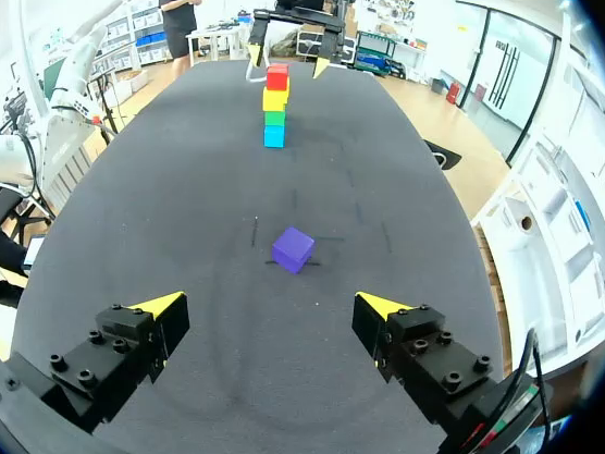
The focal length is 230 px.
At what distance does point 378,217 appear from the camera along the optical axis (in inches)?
11.39

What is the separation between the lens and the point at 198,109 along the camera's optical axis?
1.373 feet

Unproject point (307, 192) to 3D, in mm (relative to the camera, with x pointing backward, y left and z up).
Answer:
(-300, -7, 46)

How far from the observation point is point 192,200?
0.27 metres

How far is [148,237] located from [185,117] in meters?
0.30

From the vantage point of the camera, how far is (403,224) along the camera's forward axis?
0.940 feet

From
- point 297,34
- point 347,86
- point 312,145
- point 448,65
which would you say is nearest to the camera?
point 312,145

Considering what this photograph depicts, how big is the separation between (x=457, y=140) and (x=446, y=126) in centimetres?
31.6

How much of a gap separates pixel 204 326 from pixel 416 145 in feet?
1.56

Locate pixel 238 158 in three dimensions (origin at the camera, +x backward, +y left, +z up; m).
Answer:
(-0.329, 0.095, 0.104)

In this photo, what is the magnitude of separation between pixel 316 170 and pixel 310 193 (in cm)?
4.8

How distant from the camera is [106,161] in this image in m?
0.30

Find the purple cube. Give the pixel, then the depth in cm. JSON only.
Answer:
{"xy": [293, 249], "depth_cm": 21.3}

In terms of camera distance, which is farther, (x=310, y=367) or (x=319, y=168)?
(x=319, y=168)

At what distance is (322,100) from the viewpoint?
19.06 inches

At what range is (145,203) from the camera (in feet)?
0.85

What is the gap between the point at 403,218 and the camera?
0.960 ft

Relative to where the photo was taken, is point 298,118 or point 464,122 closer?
point 298,118
